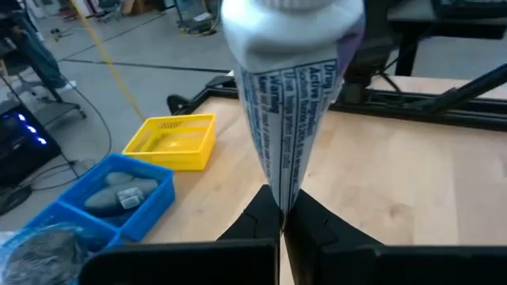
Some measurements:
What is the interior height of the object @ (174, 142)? 2.1 in
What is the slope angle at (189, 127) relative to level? 70°
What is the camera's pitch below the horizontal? 39°
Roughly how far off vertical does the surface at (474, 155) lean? 90°
